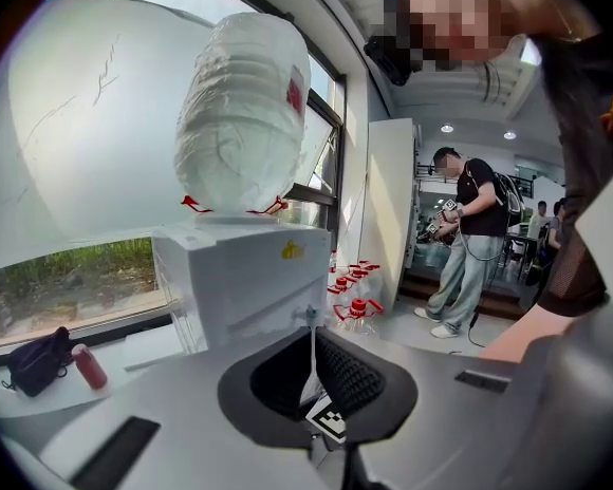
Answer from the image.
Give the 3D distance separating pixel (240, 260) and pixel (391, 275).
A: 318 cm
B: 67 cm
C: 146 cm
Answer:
C
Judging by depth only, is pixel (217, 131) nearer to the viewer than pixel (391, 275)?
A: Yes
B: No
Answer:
A
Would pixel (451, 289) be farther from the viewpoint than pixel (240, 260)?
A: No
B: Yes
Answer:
B
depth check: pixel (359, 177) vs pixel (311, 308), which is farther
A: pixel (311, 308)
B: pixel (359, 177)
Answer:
B
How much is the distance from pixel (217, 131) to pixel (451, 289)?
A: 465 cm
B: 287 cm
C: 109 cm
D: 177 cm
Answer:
D
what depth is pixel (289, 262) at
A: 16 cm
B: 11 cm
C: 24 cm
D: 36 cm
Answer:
C
